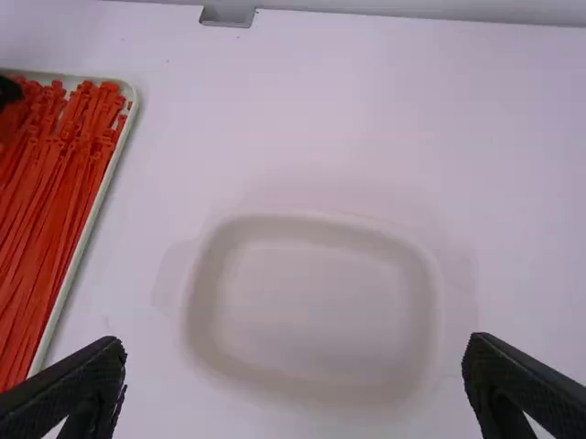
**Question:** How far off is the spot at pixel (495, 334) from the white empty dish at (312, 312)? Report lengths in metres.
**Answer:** 0.145 m or so.

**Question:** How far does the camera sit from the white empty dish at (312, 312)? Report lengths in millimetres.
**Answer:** Looks like 296 mm.

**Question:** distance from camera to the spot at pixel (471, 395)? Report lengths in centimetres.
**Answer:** Estimated at 9.2 cm.

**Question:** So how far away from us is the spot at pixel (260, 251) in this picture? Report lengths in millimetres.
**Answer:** Approximately 316 mm.

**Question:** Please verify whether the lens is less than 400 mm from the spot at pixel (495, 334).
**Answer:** Yes.

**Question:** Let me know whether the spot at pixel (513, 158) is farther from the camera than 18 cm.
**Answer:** Yes.

